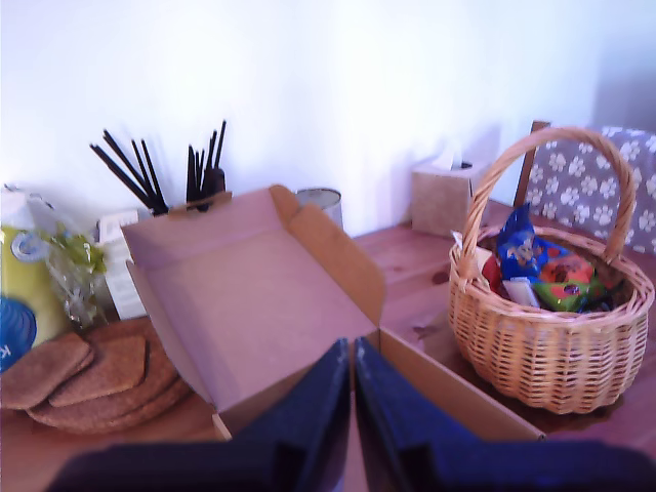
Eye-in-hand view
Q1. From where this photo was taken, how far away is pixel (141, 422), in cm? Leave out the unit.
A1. 50.6

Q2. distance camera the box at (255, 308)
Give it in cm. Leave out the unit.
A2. 50.8

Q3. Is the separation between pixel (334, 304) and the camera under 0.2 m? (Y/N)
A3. N

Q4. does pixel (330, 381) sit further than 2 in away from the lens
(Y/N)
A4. Y

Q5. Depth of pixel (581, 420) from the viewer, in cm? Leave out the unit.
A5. 45.5

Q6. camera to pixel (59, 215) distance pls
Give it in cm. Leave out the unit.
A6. 58.1

